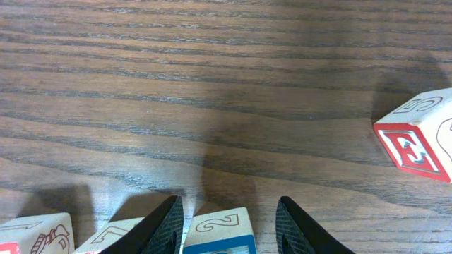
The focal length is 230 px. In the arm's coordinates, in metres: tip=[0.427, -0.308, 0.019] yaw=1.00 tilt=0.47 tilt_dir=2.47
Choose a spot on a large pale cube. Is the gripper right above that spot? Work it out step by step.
Large pale cube: at (33, 235)
Spot straight below the gripper: (223, 191)
Error right in the picture ≈ -0.082 m
Error up in the picture ≈ -0.013 m
Picture right, in the arm's axes = (cos(yaw), sin(yaw)) = (cos(1.00), sin(1.00)) = (0.540, 0.841)
Picture up, in the arm's axes = (-sin(yaw), cos(yaw)) = (-0.841, 0.540)
Move = error right * picture right + error up * picture up = -0.082 * (0.540, 0.841) + (-0.013) * (-0.841, 0.540) = (-0.033, -0.076) m
New position = tip + move = (0.427, -0.308) + (-0.033, -0.076) = (0.394, -0.384) m
Distance to move = sqrt((-0.033)^2 + (-0.076)^2) = 0.083 m
Lined up (within 0.02 m)? 0.083 >= 0.02, so no
